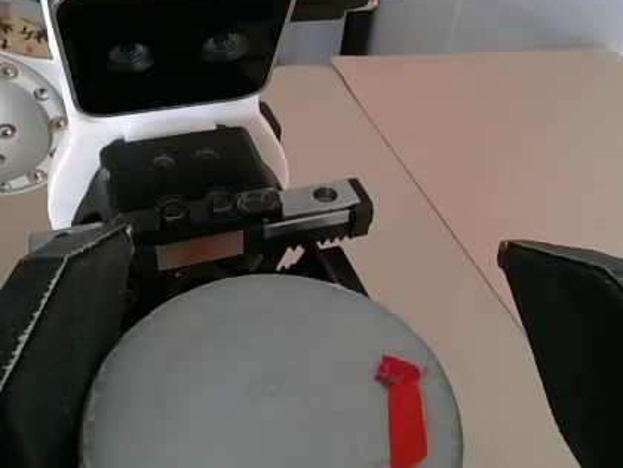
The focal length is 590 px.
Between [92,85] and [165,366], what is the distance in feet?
0.212

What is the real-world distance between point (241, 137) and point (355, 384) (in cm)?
7.7

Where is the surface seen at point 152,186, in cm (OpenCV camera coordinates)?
(-3.5, -1.0, 12.5)

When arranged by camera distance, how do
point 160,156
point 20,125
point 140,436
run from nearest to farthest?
point 140,436
point 160,156
point 20,125

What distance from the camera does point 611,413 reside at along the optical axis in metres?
0.077

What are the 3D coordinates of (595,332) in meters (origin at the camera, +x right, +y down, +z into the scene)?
(0.037, 0.013, 0.079)

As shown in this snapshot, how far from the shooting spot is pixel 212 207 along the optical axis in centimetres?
12.2

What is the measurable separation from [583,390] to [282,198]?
7.1 cm

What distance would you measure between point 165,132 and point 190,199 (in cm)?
2.5

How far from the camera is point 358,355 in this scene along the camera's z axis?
83 mm

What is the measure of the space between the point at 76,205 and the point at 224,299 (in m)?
0.076

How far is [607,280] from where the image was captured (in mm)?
77

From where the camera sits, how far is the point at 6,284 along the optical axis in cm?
7.0

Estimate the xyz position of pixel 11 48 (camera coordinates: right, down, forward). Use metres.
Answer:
(-0.104, -0.064, 0.191)

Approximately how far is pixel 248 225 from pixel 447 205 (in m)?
0.386

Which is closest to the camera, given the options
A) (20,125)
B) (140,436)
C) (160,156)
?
(140,436)

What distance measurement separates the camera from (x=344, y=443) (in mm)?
72

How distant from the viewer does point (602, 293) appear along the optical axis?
0.254ft

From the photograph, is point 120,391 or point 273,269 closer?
point 120,391

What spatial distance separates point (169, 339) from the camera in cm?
8.0

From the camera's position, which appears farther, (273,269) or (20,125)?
(20,125)

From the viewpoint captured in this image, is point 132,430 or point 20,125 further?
point 20,125

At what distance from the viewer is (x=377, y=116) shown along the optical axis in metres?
0.594
